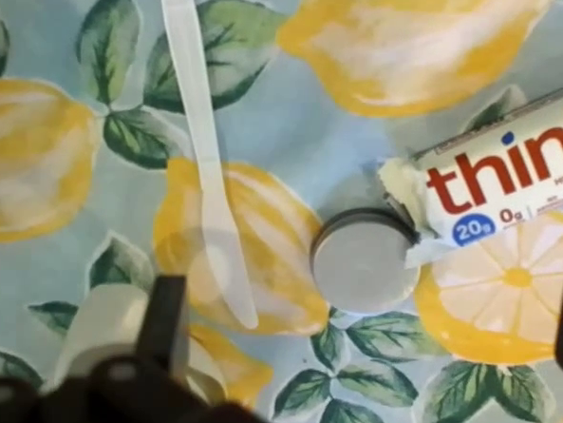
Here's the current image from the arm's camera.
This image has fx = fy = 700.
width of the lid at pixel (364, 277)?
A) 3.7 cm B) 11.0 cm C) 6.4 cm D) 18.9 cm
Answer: A)
